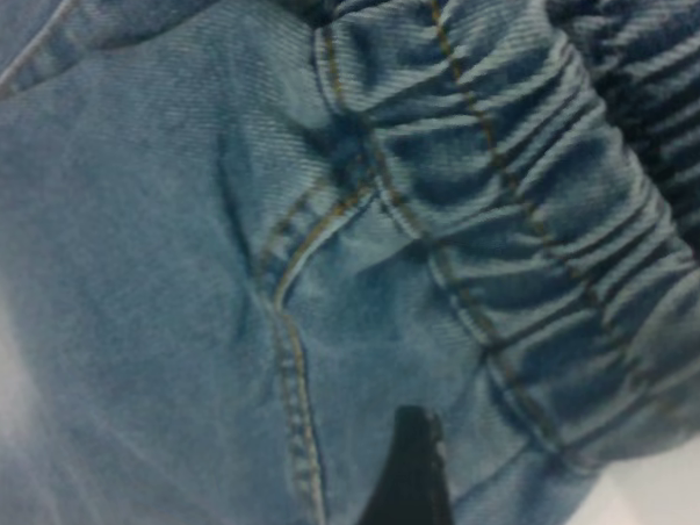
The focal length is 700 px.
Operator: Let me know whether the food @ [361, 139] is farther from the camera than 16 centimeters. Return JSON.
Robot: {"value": null}
Operator: Can you see the waistband? Return JSON.
Robot: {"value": true}
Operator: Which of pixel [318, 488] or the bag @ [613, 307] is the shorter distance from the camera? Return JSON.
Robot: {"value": null}
